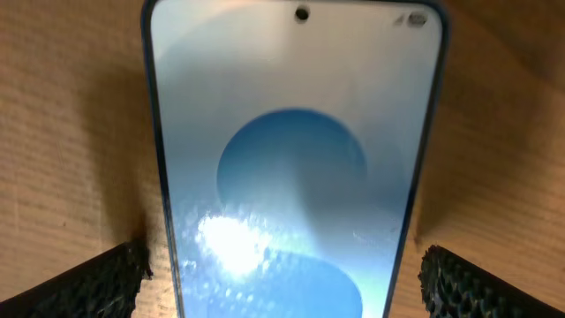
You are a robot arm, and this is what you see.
what is distance of point (435, 214) to the camera
No need to be exact. Tell me briefly.
Maybe 10 cm.
What distance is point (267, 294) from the camera at? No need to be exact. Tell me briefly.
About 10 cm from the camera.
What's the camera's distance to point (348, 113)? No need to be exact. Answer in a sentence.
I'd estimate 9 cm.
Is point (513, 101) in excess of 4 cm from the lens? Write 1 for yes and 0 for no.
1
Checking: how far is point (466, 91) from my camera right now? No need to be exact. Tell me briefly.
Somewhere near 9 cm.
